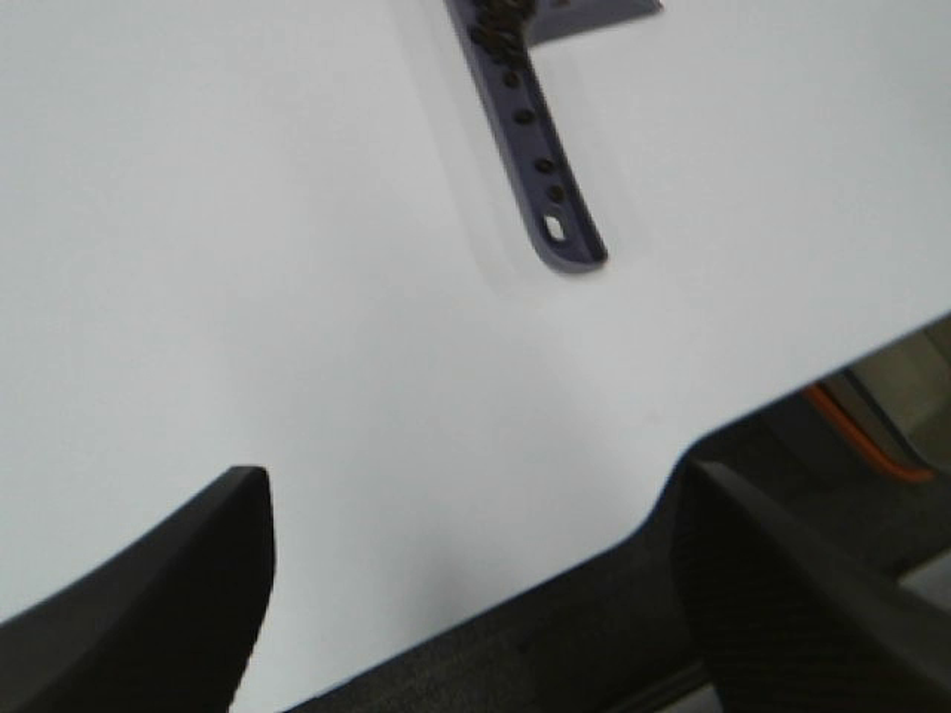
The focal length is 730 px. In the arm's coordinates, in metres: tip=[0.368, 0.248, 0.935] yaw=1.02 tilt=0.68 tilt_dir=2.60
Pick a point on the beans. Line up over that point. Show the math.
Beans: pixel (497, 27)
Where the gripper would land: (466, 548)
Offset right in the image ≈ 0.014 m
Offset up in the image ≈ 0.273 m
Image right, in the arm's axes = (cos(yaw), sin(yaw)) = (cos(1.02), sin(1.02)) = (0.523, 0.852)
Image up, in the arm's axes = (-sin(yaw), cos(yaw)) = (-0.852, 0.523)
Move = offset right · image right + offset up · image up = 0.014 · (0.523, 0.852) + 0.273 · (-0.852, 0.523) = (-0.225, 0.155) m
New position = tip + move = (0.368, 0.248) + (-0.225, 0.155) = (0.143, 0.403) m
Length of the move = √((-0.225)² + 0.155²) = 0.273 m
Lined up already (within 0.02 m)? 0.273 ≥ 0.02, so no
